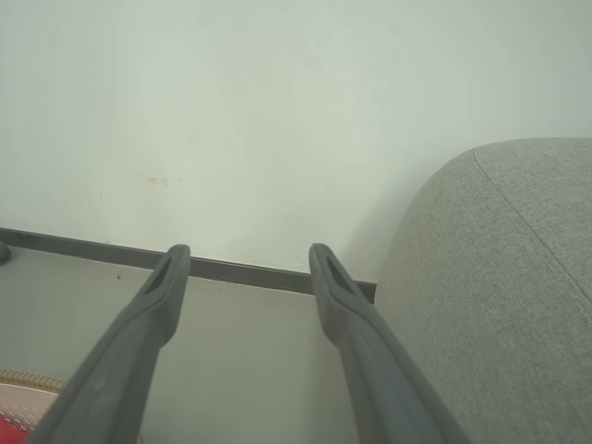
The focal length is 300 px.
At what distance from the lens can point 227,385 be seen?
40.5 cm

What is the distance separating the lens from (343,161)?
0.405 metres

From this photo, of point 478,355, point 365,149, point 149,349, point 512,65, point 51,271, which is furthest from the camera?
point 51,271

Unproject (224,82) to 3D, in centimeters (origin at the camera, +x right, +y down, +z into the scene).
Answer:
(-8.8, -16.9, 37.6)

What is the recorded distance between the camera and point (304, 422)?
1.223 feet

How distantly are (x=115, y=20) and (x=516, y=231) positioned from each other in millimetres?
456

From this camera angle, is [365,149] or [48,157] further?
[48,157]

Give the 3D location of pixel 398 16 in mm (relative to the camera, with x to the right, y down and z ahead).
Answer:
(97, -196, 314)

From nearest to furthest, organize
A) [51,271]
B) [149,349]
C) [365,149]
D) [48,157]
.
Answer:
[149,349], [365,149], [48,157], [51,271]

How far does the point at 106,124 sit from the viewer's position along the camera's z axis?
1.422 feet

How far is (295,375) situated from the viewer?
0.422 m

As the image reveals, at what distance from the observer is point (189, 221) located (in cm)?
50.7

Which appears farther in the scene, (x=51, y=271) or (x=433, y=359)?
(x=51, y=271)

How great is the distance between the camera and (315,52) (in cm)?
34.3

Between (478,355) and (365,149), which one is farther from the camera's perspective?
(365,149)

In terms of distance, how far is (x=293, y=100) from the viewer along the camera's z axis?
1.225ft

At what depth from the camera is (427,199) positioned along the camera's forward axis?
0.312 metres

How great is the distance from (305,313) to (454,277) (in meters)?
0.332

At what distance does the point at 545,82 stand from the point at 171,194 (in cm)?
47.9

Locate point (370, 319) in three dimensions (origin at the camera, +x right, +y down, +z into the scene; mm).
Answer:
(19, 25, 78)

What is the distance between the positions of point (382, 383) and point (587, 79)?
395mm

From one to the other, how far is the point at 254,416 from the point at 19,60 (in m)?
0.596

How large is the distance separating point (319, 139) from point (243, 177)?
0.121 meters
